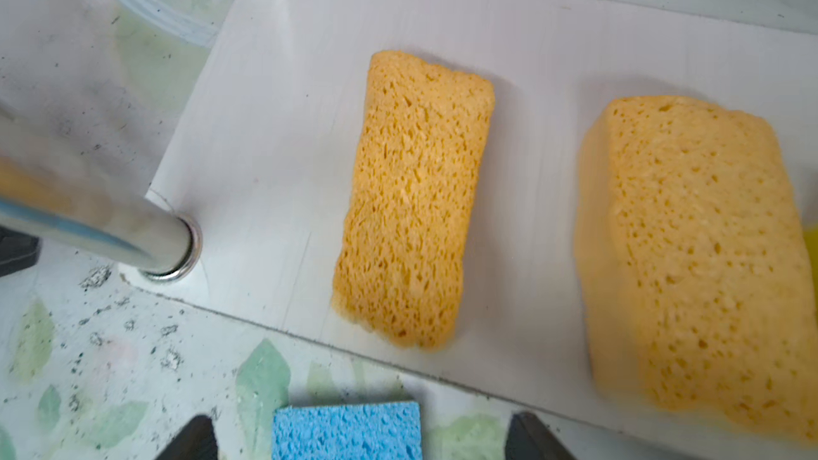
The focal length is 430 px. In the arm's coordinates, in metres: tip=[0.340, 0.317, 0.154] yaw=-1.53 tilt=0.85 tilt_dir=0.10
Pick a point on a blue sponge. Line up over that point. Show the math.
Blue sponge: at (346, 452)
Going straight down, the gripper lands at: (377, 402)
Offset right in the image: about -0.015 m
Offset up in the image: about -0.020 m
Image right, in the arm's axes = (cos(yaw), sin(yaw)) = (cos(-1.53), sin(-1.53)) = (0.041, -0.999)
Image up, in the arm's axes = (-sin(yaw), cos(yaw)) = (0.999, 0.041)
Move = offset right * image right + offset up * image up = -0.015 * (0.041, -0.999) + (-0.020) * (0.999, 0.041) = (-0.021, 0.014) m
Goal = tip + move = (0.340, 0.317) + (-0.021, 0.014) = (0.319, 0.331) m
Length of the move = sqrt((-0.021)^2 + 0.014^2) = 0.025 m
Already lined up (within 0.02 m)? 0.025 >= 0.02, so no
